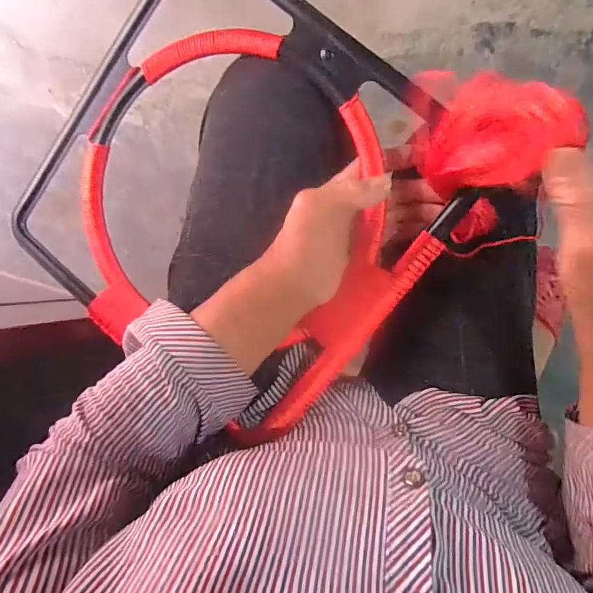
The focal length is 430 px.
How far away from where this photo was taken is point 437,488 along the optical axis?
11.55 inches

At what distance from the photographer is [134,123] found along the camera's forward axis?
0.882 metres

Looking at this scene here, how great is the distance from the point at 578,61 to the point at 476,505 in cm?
73.4

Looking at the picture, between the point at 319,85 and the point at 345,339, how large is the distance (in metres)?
0.208

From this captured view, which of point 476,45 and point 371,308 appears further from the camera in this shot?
point 476,45

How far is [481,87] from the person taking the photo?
0.925 feet

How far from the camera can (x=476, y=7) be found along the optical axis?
0.704 m

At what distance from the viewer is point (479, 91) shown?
0.926 feet

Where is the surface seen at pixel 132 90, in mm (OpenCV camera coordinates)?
(-144, -184, 383)

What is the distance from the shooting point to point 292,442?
0.357 metres

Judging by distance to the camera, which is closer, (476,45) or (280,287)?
(280,287)

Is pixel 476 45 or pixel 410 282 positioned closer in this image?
pixel 410 282

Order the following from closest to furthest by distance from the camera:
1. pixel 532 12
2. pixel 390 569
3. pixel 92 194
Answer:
pixel 390 569
pixel 92 194
pixel 532 12

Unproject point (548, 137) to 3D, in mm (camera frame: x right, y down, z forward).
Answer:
(156, -98, 251)

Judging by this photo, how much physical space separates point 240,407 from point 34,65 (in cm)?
94.3

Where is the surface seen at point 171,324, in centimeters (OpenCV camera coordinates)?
(-9.5, 2.2, 33.5)

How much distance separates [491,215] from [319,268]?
0.479 ft

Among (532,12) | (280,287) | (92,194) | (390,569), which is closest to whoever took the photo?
(390,569)

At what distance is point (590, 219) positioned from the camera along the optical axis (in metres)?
0.240

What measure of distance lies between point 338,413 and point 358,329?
75 millimetres

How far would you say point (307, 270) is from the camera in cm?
32.3

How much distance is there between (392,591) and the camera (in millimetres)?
236

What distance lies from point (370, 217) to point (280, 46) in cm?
15.4
